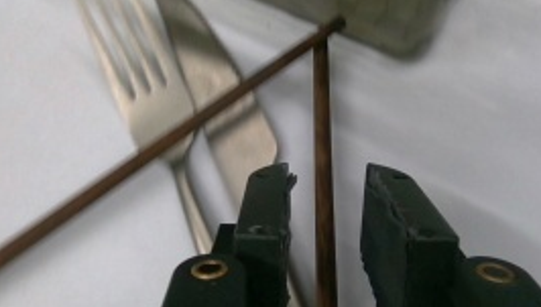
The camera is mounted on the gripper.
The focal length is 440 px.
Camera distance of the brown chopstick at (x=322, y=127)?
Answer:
14.3 centimetres
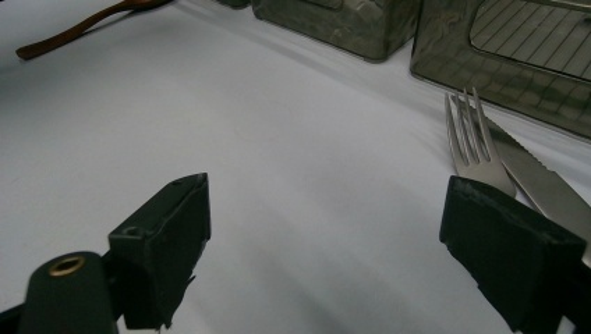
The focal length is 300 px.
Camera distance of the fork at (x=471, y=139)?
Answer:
16.9 centimetres
